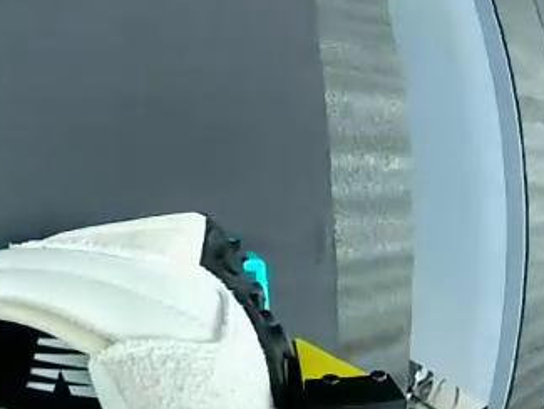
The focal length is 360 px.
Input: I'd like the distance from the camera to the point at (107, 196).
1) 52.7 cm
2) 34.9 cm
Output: 2
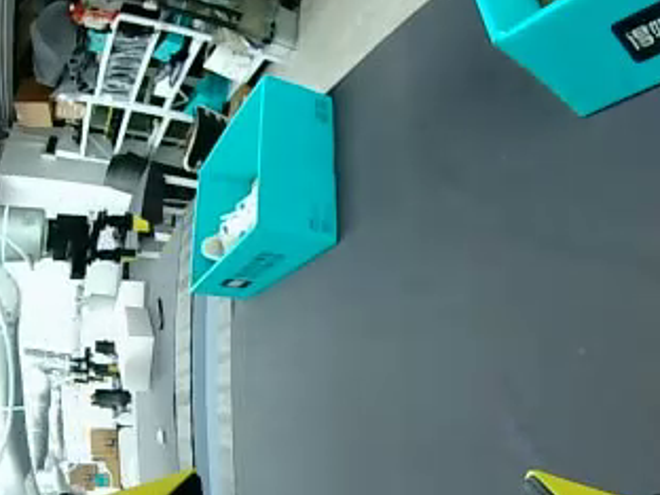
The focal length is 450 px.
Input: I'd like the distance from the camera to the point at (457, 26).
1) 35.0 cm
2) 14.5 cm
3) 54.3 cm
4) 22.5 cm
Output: 3
